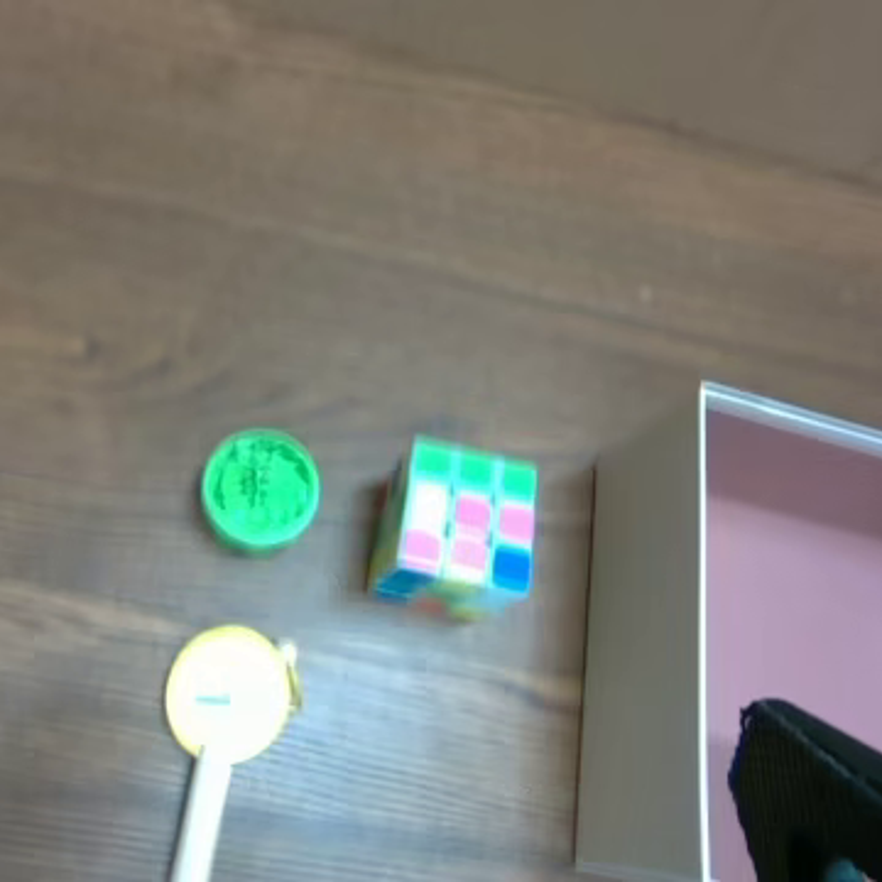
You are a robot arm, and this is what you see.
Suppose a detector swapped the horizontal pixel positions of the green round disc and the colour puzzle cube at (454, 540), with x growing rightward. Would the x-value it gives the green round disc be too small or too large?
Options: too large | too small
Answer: too large
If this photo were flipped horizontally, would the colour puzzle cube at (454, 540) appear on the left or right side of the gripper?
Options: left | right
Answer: left
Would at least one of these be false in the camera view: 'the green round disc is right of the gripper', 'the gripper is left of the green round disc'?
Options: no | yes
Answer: yes
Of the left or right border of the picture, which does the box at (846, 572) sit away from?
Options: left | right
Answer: left
